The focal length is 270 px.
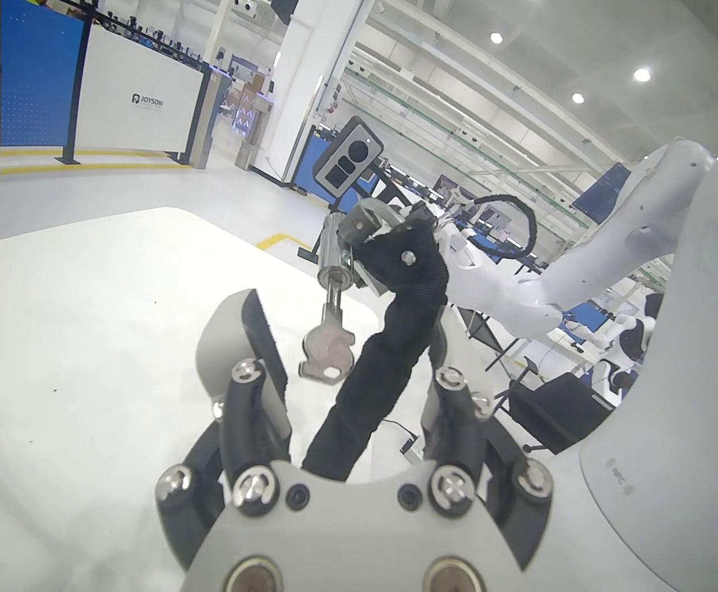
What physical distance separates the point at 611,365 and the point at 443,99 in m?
5.370

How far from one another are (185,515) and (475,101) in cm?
660.9

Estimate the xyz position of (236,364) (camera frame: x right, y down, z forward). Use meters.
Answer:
(-0.042, 0.019, 0.093)

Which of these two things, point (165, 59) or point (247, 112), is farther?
point (247, 112)

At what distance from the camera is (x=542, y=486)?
0.069m

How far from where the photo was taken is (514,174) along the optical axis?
5250mm

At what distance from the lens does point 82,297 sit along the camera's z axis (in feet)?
1.076

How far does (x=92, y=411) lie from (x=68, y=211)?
7.115 ft

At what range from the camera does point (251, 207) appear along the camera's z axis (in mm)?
3203

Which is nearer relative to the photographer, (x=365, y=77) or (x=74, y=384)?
(x=74, y=384)

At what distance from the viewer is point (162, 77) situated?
7.607 ft

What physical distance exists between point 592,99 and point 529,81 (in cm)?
102.8

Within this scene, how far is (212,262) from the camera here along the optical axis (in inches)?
21.38

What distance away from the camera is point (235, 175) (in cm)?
385.0

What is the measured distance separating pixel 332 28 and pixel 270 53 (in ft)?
4.085

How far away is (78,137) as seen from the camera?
6.571 ft

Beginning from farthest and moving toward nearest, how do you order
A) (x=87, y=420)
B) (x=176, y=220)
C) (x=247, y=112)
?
(x=247, y=112)
(x=176, y=220)
(x=87, y=420)

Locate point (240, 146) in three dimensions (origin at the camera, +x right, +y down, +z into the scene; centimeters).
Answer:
(-184.3, -259.9, 415.8)

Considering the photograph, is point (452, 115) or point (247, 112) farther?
point (452, 115)

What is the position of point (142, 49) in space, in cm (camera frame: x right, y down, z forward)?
(-179.5, -219.2, 200.9)

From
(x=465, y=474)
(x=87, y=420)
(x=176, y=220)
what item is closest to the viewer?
(x=465, y=474)

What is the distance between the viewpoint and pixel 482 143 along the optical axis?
521.4 centimetres

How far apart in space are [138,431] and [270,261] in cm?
48.9
